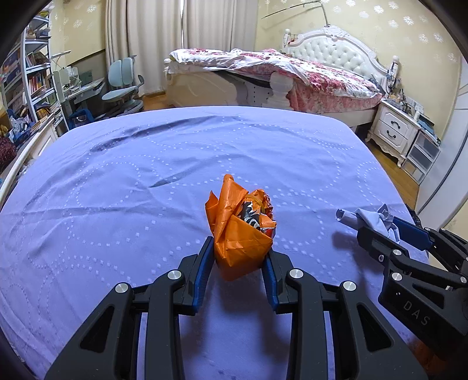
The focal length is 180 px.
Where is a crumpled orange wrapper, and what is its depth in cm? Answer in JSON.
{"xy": [241, 234], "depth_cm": 9.2}
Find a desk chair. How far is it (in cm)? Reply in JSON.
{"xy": [123, 85], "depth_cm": 162.2}
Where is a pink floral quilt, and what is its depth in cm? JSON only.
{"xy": [292, 70], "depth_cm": 51.2}
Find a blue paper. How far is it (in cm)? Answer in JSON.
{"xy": [377, 222], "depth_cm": 11.1}
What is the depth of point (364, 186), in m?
0.187
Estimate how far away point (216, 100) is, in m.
1.017
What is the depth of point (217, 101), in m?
1.009
